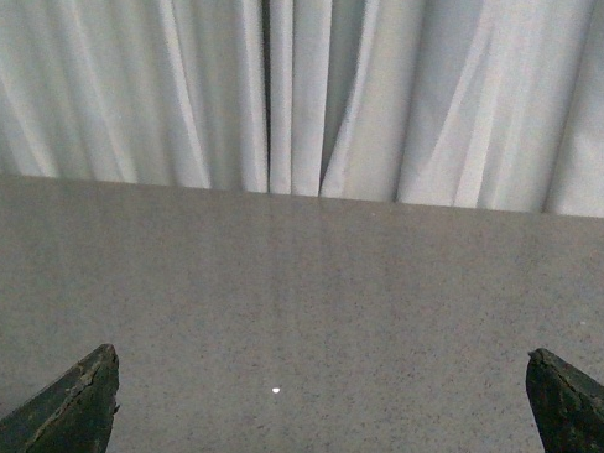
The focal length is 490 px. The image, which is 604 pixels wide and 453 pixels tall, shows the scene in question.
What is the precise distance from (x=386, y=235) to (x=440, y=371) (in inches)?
8.65

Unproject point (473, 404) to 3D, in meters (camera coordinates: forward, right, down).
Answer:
(0.374, 0.131, 0.136)

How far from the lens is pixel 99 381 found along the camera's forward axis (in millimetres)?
85

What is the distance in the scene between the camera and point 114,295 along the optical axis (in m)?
0.498

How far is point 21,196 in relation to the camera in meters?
0.701

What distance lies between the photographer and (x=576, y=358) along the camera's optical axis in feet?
1.367

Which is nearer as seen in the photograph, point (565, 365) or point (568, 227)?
point (565, 365)

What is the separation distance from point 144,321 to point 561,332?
1.258 feet

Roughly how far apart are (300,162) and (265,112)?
3.15 inches

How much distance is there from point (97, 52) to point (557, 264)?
0.619 m

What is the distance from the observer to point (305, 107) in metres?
0.619

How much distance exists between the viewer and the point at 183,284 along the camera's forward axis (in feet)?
1.682

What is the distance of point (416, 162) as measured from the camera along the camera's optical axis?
2.060ft

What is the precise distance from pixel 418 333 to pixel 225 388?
0.179 m

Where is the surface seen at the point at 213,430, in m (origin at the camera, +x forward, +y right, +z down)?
(0.353, -0.065, 0.150)

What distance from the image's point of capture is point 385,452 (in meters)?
0.337

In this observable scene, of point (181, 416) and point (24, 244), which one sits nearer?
point (181, 416)

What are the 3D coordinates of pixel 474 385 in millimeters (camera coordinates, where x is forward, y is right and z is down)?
(391, 137, 127)

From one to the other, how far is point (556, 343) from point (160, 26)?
54.9 centimetres

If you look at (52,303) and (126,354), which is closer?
(126,354)

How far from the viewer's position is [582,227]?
60.7cm

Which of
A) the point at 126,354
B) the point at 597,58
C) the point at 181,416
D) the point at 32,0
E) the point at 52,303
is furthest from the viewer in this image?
the point at 32,0

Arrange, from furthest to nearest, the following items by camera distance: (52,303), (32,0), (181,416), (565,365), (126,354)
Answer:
1. (32,0)
2. (52,303)
3. (126,354)
4. (181,416)
5. (565,365)
